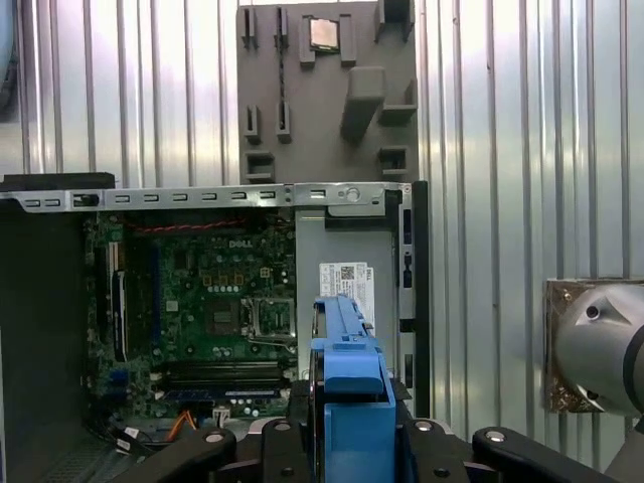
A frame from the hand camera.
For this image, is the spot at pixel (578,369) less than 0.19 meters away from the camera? No
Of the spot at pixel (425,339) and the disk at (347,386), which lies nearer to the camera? The disk at (347,386) is the nearer one.
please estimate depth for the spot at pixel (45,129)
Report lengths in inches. About 19 inches.
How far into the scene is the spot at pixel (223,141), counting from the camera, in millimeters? Maybe 473 millimeters.
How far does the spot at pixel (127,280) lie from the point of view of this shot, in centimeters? Roughly 39 centimeters from the viewpoint.
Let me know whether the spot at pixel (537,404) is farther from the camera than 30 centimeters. Yes
